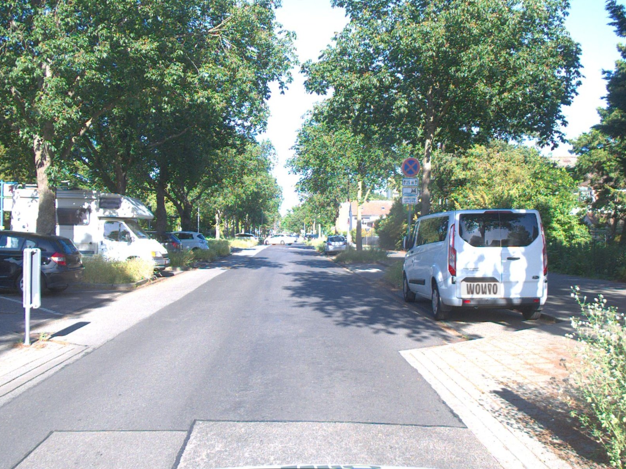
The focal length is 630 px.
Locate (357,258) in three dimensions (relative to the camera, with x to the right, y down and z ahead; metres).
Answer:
(2.52, 1.29, 35.89)

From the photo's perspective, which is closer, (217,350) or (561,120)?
(217,350)

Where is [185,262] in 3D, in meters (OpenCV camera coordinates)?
(-5.44, 1.16, 26.90)

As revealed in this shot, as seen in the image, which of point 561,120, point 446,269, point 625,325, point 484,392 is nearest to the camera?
point 484,392

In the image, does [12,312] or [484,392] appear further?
[12,312]

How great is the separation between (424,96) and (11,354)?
723 inches

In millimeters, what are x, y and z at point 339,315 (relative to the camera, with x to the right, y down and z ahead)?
(504, 1503, 12250)

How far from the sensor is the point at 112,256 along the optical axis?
20.8 metres

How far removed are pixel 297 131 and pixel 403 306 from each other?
2537cm

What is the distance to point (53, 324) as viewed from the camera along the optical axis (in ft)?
36.0

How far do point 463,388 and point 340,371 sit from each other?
54.1 inches

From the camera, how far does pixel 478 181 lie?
121ft

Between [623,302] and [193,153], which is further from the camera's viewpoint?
[193,153]

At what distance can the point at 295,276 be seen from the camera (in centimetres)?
2334

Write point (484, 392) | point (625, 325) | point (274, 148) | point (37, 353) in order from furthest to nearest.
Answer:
point (274, 148) > point (625, 325) > point (37, 353) > point (484, 392)

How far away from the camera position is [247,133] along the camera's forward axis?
2797 centimetres

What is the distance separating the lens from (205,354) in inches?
315

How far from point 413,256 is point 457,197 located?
24.8 meters

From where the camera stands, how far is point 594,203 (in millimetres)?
34030

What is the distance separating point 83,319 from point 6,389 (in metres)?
5.61

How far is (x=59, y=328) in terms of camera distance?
408 inches

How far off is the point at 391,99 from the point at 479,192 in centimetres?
1539

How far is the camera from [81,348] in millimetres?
8543
